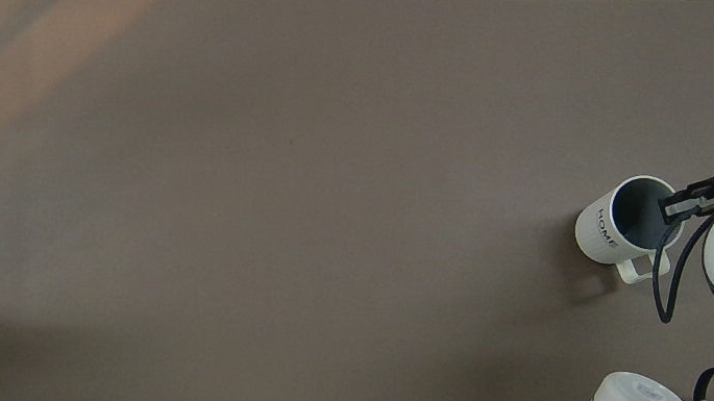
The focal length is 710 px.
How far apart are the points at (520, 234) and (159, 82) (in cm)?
48.1
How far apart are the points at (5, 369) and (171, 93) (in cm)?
39.0
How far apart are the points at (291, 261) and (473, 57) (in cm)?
34.3
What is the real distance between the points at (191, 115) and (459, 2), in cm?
36.7
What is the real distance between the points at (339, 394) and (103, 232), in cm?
34.6
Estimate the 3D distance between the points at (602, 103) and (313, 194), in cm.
37.5
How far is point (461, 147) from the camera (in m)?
0.878
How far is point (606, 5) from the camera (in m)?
0.892
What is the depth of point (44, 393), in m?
0.847
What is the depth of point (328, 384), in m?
0.844
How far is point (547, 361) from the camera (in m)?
0.848
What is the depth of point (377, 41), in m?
0.890
